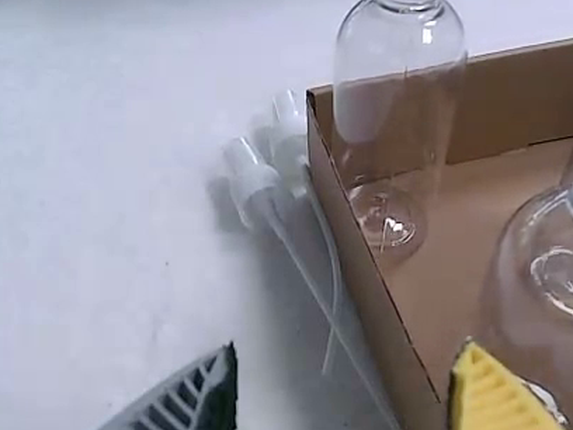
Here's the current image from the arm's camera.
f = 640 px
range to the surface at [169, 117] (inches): 11.7
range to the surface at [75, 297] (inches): 9.3
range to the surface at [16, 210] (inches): 10.3
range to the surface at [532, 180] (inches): 10.4
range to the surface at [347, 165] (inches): 8.7
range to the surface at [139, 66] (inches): 12.5
